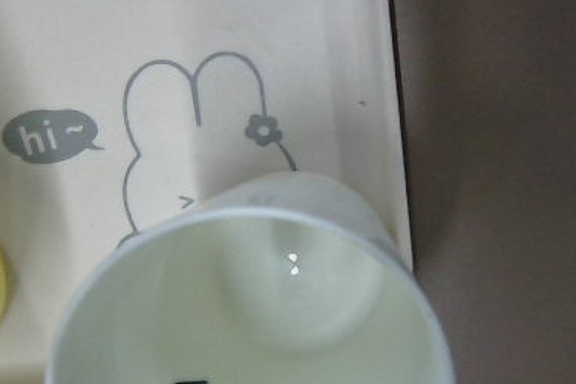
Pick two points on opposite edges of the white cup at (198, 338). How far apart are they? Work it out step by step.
Actual size ~ 7.2 cm
Opposite edges: (57, 338), (443, 338)
Size in pixels = 443 - 57 = 386 px
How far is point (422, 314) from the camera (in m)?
0.136
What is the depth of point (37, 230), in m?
0.214
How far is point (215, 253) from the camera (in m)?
0.217
